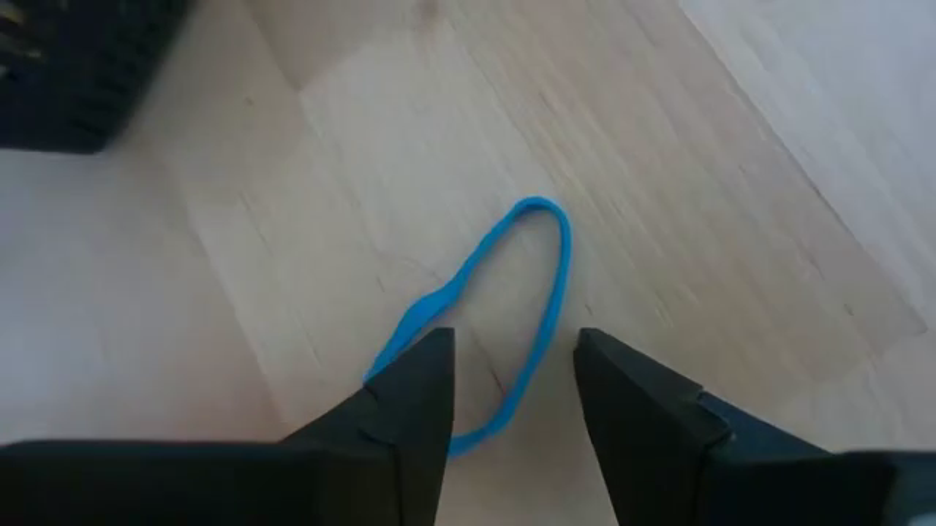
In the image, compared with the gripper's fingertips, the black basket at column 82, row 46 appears higher.
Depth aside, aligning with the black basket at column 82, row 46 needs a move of 11 cm left and 7 cm up.
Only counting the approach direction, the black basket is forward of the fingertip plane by 4 cm.
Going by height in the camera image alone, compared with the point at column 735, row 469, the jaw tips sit higher.
